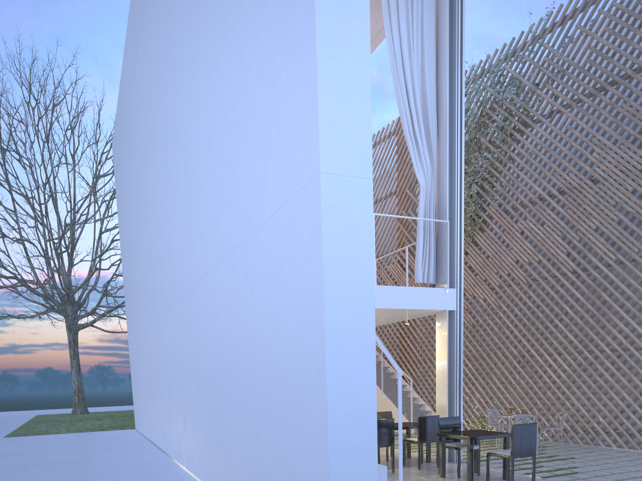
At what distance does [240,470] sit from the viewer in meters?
2.65

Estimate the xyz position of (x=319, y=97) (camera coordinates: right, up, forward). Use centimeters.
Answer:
(0, 41, 196)

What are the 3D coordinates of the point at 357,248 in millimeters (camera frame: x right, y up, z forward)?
(123, -28, 1901)

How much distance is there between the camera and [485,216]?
21.5 ft

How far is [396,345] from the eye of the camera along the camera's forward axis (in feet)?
25.0

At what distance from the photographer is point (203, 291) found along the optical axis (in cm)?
348

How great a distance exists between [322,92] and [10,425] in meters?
10.9

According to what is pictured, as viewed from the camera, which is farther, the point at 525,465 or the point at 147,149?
the point at 147,149

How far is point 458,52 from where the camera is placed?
15.7ft

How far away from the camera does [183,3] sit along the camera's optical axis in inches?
155

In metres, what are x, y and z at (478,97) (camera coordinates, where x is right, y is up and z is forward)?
(1.76, 1.48, 7.06)

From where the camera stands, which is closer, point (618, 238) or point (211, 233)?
point (211, 233)

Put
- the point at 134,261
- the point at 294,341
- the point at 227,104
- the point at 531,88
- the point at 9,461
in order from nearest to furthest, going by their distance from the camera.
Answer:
the point at 294,341, the point at 227,104, the point at 9,461, the point at 531,88, the point at 134,261

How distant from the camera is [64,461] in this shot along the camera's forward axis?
4.90 meters

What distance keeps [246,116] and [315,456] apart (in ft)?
5.07

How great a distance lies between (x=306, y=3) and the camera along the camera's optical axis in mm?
2086

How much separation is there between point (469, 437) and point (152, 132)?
375 cm

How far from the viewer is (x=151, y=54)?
17.0 ft

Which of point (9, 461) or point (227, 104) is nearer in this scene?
point (227, 104)

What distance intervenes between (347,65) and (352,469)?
4.24 ft

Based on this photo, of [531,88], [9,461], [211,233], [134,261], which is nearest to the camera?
[211,233]

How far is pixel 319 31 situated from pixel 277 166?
0.46 metres

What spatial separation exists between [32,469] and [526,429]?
4.24 metres
